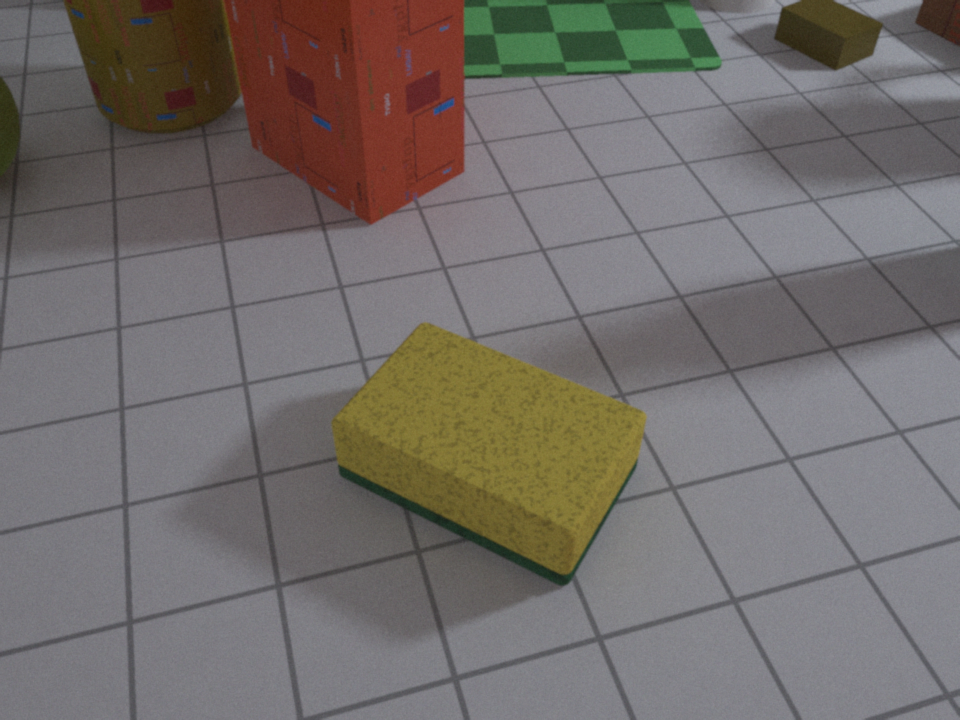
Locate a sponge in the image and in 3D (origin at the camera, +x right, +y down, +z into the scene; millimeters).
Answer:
(490, 449), at (3, 30, 308)

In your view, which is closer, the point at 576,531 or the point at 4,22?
the point at 576,531

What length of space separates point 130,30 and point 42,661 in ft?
0.995

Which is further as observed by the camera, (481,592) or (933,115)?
(933,115)

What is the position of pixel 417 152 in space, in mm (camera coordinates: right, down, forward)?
(-30, -98, 440)

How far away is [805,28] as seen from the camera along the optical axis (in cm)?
55.8

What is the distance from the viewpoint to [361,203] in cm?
43.8

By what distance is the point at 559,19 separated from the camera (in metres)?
0.591

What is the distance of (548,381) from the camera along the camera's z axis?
33.0 centimetres

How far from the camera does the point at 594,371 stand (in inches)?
14.84

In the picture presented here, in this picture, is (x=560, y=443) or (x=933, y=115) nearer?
(x=560, y=443)

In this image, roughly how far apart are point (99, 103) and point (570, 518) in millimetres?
360

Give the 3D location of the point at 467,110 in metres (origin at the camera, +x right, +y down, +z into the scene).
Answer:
(-0.007, -0.139, 0.518)

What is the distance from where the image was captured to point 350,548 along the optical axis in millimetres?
317

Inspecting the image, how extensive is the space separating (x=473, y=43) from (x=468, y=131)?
96mm

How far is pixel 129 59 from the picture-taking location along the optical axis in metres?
0.461

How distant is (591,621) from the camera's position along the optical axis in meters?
0.299

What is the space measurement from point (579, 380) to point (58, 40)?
414 millimetres
